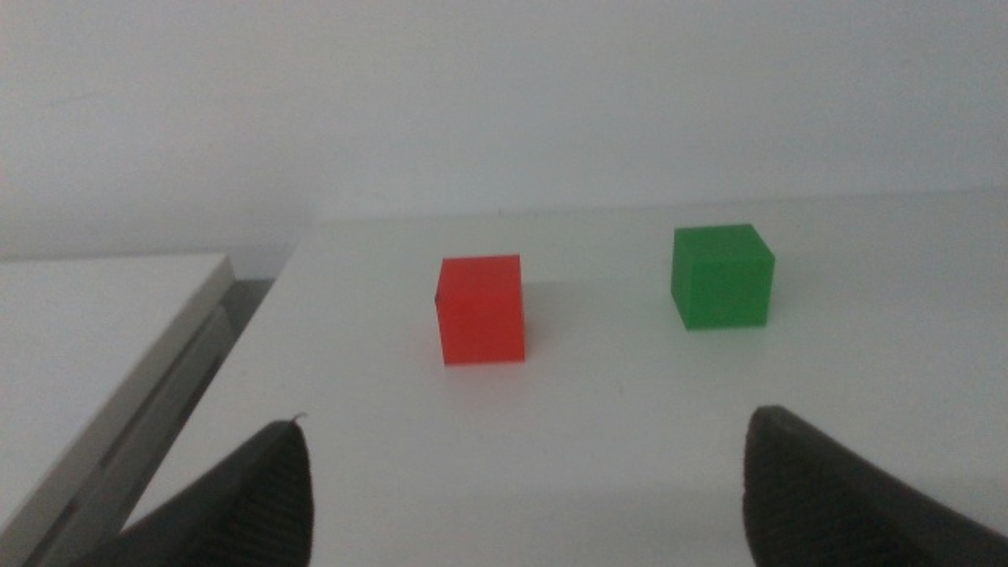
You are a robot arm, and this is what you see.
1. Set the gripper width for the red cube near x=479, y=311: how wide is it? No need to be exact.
5 centimetres.
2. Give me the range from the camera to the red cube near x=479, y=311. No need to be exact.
42 centimetres.
